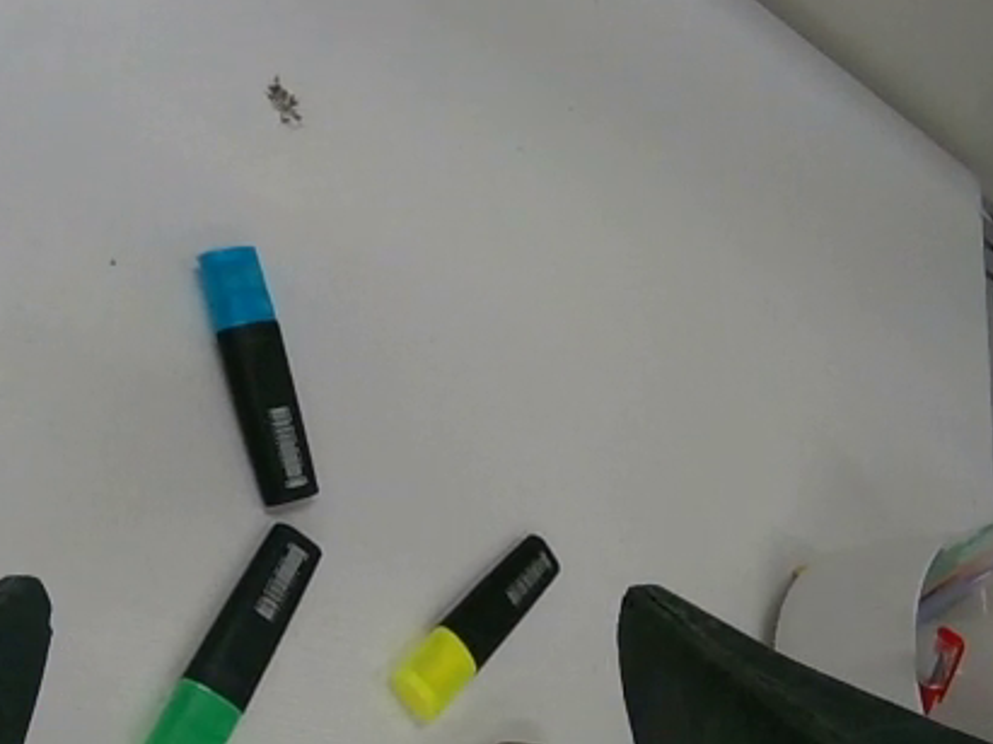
If you number the objects in this photo along a horizontal line so that the green highlighter at (x=208, y=701) gets a larger number than the yellow highlighter at (x=450, y=658), do you start counting from the left or right?
[A] left
[B] right
=> [B]
If this image were projected onto a thin screen and watched from in front of the screen, would the green highlighter at (x=208, y=701) appear to the right or left of the yellow highlighter at (x=450, y=658)?
[A] right
[B] left
=> [B]
